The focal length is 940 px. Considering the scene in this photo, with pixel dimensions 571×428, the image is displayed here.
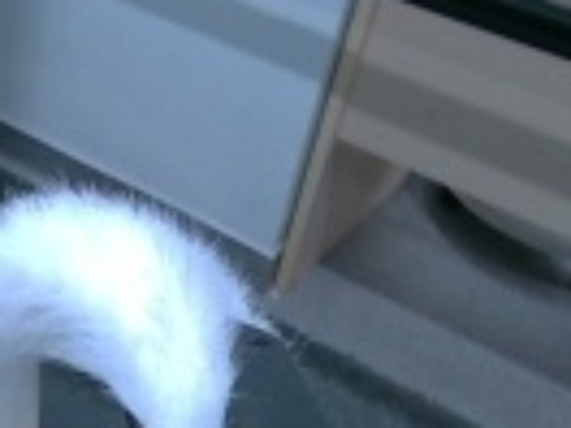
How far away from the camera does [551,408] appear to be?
163.5cm

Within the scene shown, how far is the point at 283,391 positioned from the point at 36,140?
1853 mm

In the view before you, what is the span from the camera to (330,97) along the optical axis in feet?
5.092

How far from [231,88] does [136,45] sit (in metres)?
0.196

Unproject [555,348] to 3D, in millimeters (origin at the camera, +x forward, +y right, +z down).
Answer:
(1784, 464, 243)

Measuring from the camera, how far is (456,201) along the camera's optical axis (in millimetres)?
2146

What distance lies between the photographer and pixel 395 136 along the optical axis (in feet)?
5.045

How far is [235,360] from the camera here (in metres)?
0.103

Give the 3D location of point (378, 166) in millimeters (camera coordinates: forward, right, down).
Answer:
(1900, 165, -86)

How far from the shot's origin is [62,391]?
0.300ft

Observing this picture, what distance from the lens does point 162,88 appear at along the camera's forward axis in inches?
66.14

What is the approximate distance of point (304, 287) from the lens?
1766 millimetres

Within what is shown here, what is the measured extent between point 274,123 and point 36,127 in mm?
534

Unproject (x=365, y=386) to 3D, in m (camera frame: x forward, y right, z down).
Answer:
(1.578, 0.125, 0.284)

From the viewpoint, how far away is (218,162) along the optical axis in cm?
168.7

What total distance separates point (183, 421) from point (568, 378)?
171.2 cm

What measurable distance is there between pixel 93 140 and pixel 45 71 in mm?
160
